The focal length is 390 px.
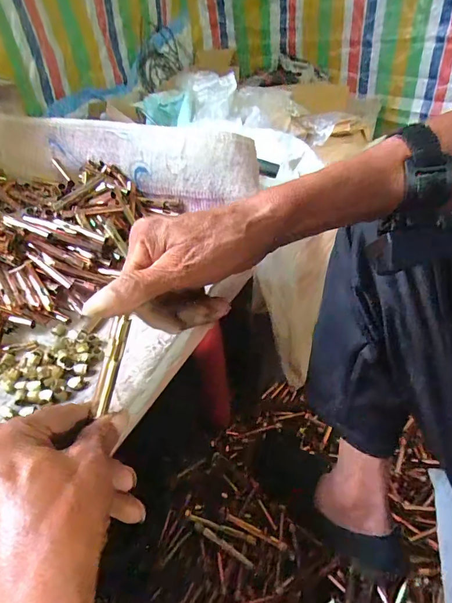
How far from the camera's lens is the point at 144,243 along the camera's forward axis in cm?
26.2

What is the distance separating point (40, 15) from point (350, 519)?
3.685 feet

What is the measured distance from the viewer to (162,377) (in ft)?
1.392

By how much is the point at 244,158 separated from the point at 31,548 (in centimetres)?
54.0

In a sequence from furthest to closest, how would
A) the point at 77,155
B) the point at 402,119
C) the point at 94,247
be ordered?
the point at 402,119
the point at 77,155
the point at 94,247

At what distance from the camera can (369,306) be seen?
403 millimetres

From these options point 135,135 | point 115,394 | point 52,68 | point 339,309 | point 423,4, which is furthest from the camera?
point 423,4

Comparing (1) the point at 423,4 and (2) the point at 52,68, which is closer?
(2) the point at 52,68

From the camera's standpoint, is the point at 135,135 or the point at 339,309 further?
the point at 135,135

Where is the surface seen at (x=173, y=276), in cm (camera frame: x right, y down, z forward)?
(-3.4, -1.6, 25.0)

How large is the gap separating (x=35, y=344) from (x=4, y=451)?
0.290 metres

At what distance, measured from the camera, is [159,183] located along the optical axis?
2.102 feet

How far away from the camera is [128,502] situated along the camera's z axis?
0.229 metres

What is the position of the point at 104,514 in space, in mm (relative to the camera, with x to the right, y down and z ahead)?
(-56, 99, 182)

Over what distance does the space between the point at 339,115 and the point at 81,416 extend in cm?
93.9

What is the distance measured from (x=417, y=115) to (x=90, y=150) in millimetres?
988

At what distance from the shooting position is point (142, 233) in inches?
10.35

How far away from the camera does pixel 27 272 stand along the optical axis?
49.5cm

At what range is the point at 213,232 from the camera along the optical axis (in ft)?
0.847

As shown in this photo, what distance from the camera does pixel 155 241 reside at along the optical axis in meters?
0.261

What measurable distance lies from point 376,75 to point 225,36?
60.7 centimetres

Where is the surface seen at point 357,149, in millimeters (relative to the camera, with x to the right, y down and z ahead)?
(346, -401, 1030)

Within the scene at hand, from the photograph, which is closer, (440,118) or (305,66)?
(440,118)
